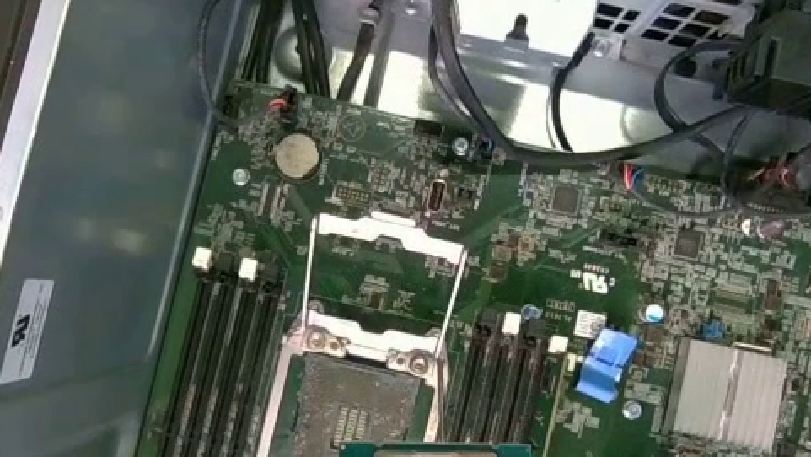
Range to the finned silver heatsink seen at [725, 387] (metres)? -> 0.287
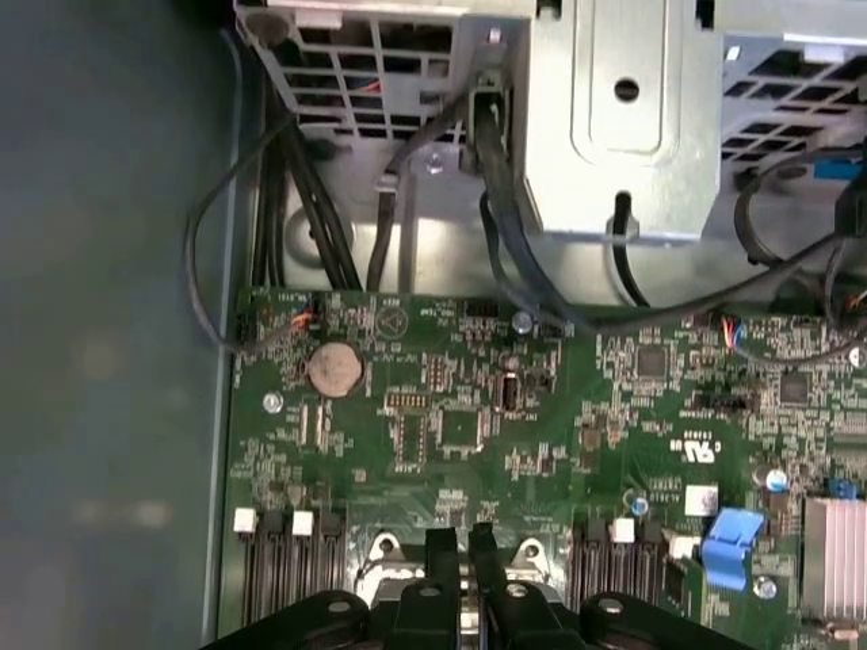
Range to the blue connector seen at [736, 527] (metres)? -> 0.203
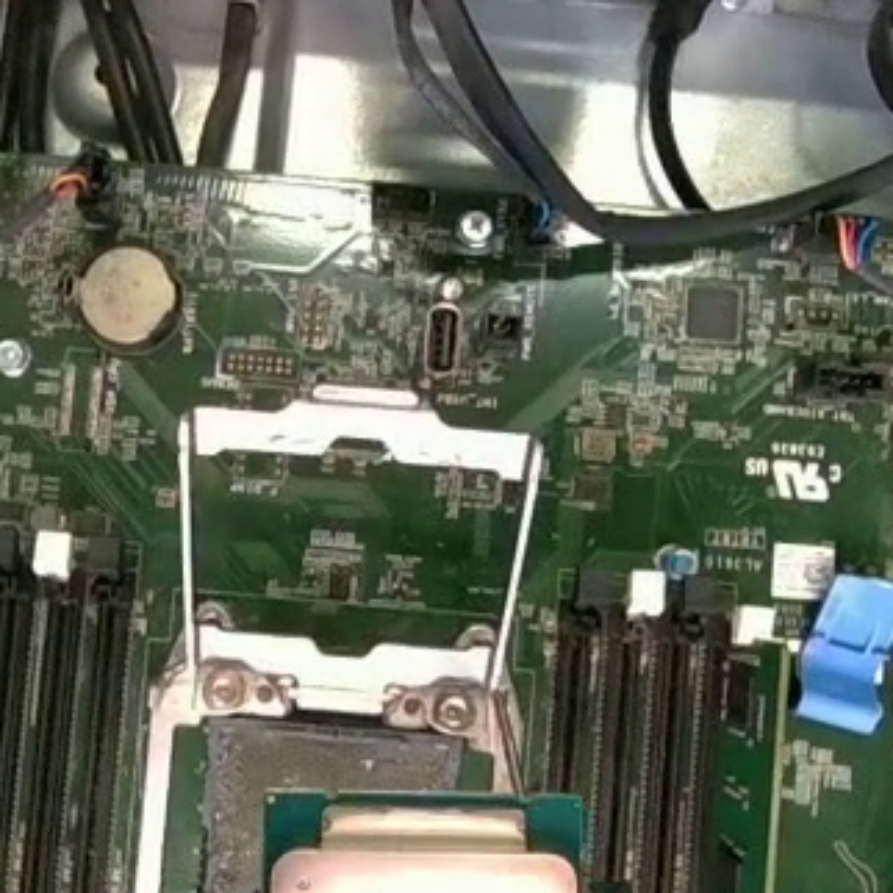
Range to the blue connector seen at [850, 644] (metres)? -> 0.225
